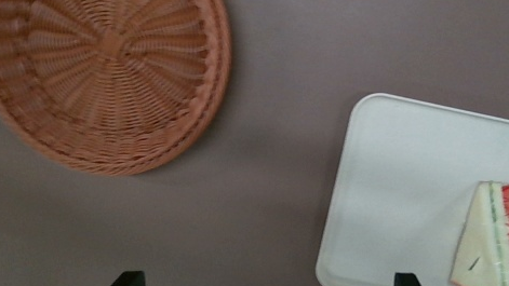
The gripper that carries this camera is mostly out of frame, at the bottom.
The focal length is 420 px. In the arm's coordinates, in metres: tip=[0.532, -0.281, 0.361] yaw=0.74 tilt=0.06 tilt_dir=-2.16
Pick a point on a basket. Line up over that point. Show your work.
Basket: at (98, 28)
Going straight down, the gripper lands at: (308, 133)
Offset right in the picture ≈ -0.242 m
Offset up in the picture ≈ 0.129 m
Picture right, in the arm's axes = (cos(yaw), sin(yaw)) = (cos(0.74), sin(0.74)) = (0.738, 0.674)
Picture up, in the arm's axes = (-sin(yaw), cos(yaw)) = (-0.674, 0.738)
Move = offset right × picture right + offset up × picture up = -0.242 × (0.738, 0.674) + 0.129 × (-0.674, 0.738) = (-0.266, -0.068) m
Target = tip + move = (0.532, -0.281) + (-0.266, -0.068) = (0.266, -0.349) m
Distance to move = √((-0.266)² + (-0.068)²) = 0.275 m
Lined up to begin with (within 0.02 m)? 0.275 ≥ 0.02, so no
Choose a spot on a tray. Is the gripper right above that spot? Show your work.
Tray: at (415, 159)
Going straight down, the gripper lands at: (308, 133)
Offset right in the picture ≈ 0.131 m
Offset up in the picture ≈ -0.033 m
Picture right, in the arm's axes = (cos(yaw), sin(yaw)) = (cos(0.74), sin(0.74)) = (0.738, 0.674)
Picture up, in the arm's axes = (-sin(yaw), cos(yaw)) = (-0.674, 0.738)
Move = offset right × picture right + offset up × picture up = 0.131 × (0.738, 0.674) + (-0.033) × (-0.674, 0.738) = (0.119, 0.064) m
Target = tip + move = (0.532, -0.281) + (0.119, 0.064) = (0.651, -0.217) m
Distance to move = √(0.119² + 0.064²) = 0.135 m
Lined up (within 0.02 m)? 0.135 ≥ 0.02, so no
